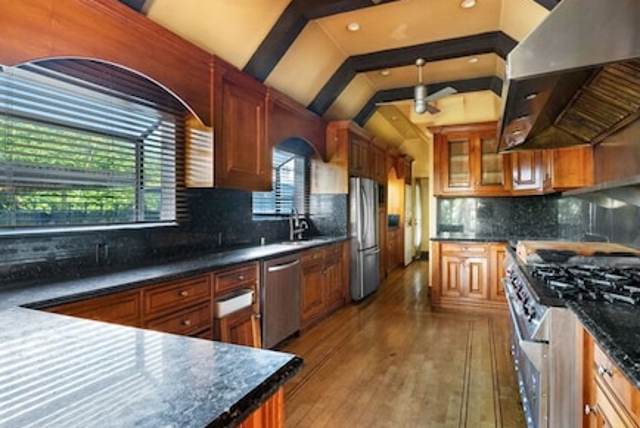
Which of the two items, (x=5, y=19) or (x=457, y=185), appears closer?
(x=5, y=19)

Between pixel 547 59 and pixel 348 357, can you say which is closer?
pixel 547 59

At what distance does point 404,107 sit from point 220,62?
4.04m

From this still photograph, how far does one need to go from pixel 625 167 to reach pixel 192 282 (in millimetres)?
2984

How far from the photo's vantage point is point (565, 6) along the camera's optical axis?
1.20 metres

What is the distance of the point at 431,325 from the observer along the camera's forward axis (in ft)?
12.4

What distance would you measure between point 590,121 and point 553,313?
1.78 m

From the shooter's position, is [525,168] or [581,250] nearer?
[581,250]

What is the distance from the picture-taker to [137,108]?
2.57 meters

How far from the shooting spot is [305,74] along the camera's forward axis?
12.9 feet

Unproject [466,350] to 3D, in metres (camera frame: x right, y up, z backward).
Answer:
(1.34, -1.22, -3.08)

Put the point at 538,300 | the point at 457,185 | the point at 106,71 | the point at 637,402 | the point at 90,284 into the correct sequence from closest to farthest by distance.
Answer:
the point at 637,402 → the point at 538,300 → the point at 90,284 → the point at 106,71 → the point at 457,185

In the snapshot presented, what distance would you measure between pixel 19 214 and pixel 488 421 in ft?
9.39

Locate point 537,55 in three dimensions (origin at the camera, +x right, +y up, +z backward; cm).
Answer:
(83, 60, -123)

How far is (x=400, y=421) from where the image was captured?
212cm

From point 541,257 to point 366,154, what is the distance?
3182 millimetres

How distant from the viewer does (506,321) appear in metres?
3.76

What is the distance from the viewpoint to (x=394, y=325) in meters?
3.83

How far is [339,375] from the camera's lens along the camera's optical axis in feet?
8.92

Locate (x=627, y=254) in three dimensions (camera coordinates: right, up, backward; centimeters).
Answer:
(187, -24, -195)

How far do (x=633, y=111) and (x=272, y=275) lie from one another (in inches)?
111

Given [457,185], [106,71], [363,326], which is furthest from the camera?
[457,185]

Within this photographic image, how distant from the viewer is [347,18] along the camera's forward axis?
330cm
